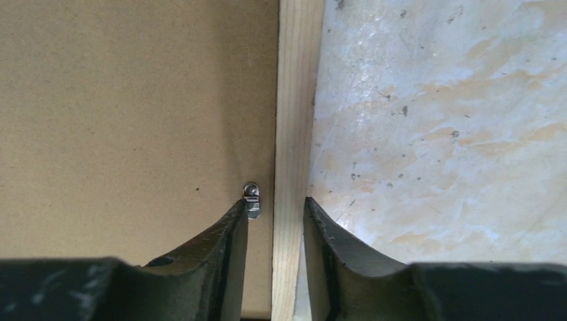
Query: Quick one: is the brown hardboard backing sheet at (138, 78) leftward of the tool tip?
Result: yep
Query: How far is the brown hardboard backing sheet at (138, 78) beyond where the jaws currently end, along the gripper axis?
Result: about 2.4 cm
